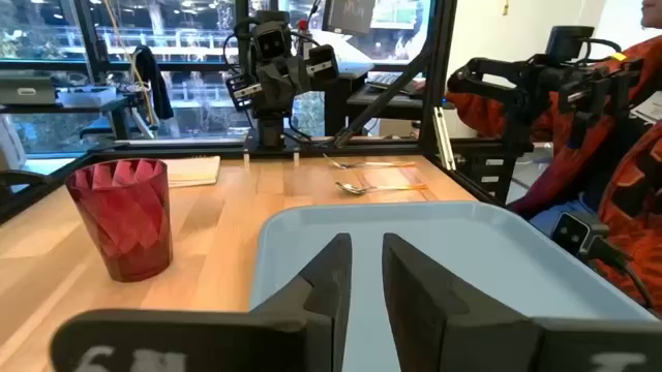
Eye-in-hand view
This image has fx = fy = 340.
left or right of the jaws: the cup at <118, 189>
Left, no doubt.

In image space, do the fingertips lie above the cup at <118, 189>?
No.

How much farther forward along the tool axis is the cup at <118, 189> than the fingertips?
Around 201 mm to go.

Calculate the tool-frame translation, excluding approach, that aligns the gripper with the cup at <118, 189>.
Move the gripper 217 mm to the left and 53 mm down.

